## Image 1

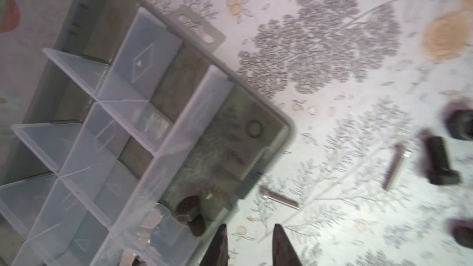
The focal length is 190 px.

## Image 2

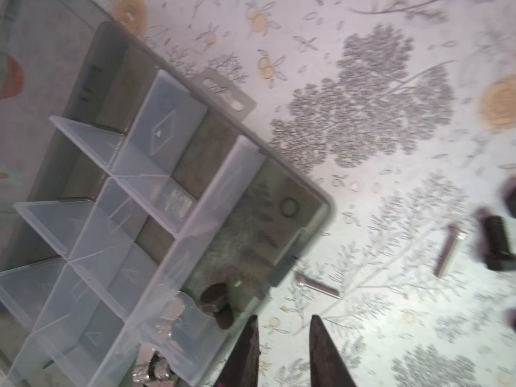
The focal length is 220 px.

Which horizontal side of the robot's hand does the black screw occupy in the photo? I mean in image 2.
Right.
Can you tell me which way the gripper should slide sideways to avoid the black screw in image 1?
Left.
